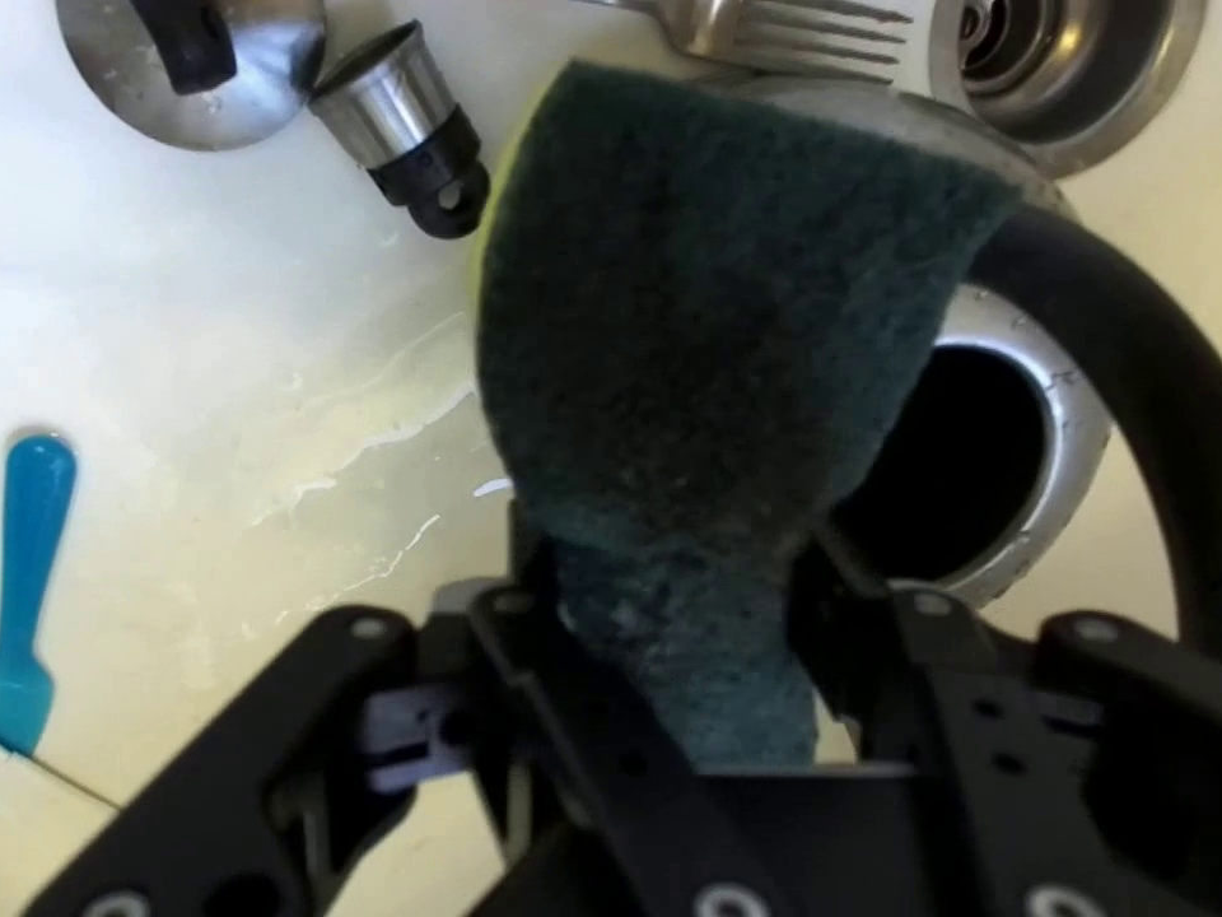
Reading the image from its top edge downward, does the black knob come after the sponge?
no

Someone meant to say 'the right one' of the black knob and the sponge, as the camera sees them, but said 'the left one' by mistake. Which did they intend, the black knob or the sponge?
the sponge

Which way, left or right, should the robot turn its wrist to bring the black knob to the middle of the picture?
left

